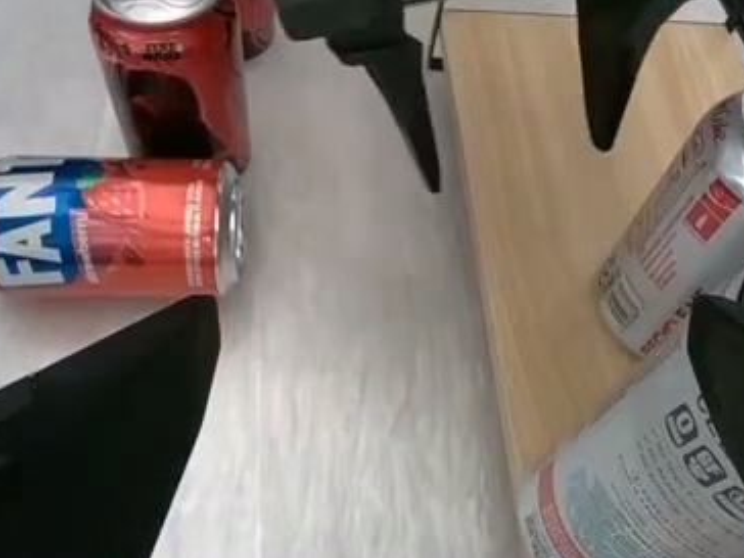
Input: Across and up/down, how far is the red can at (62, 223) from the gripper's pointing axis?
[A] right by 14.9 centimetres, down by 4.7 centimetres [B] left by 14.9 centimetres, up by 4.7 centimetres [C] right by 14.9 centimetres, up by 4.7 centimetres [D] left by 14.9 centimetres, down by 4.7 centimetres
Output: [D]
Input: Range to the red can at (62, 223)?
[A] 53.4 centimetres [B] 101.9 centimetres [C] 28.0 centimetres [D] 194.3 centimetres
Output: [C]
